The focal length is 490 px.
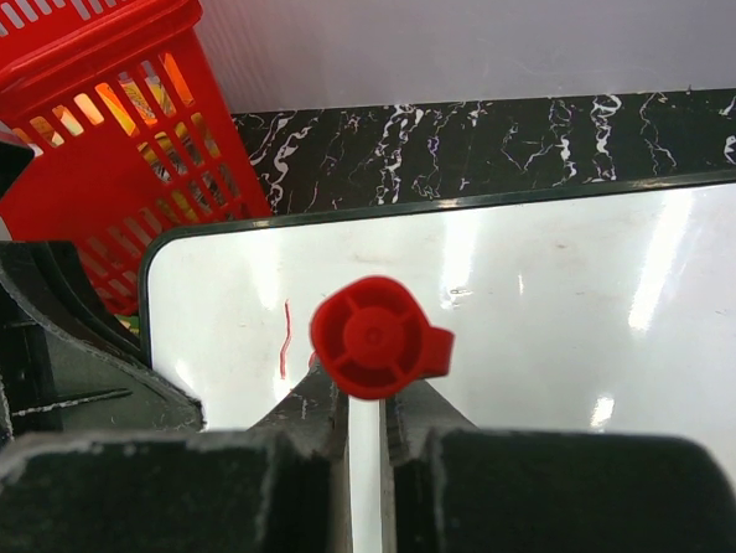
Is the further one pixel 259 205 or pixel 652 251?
pixel 259 205

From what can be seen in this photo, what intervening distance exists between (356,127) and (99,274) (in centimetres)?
32.0

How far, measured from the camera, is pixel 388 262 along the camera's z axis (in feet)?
0.715

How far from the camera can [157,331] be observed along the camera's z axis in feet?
0.782

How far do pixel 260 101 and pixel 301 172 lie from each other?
154mm

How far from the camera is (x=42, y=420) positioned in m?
0.218

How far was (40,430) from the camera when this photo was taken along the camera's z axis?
218 mm

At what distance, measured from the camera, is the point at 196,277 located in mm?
235

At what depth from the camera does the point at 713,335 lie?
0.189 metres

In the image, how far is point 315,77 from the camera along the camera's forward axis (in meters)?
0.585

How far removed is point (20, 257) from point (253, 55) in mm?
444

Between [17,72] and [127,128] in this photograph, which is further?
[127,128]

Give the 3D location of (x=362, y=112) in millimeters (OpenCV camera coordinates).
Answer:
(-7, -199, 592)

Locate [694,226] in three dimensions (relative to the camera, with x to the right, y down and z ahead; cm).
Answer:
(13.1, -2.0, 19.2)

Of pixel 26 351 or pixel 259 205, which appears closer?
pixel 26 351

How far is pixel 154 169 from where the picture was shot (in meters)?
0.391

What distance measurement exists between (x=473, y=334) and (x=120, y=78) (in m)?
0.311

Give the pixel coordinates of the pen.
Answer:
(372, 340)
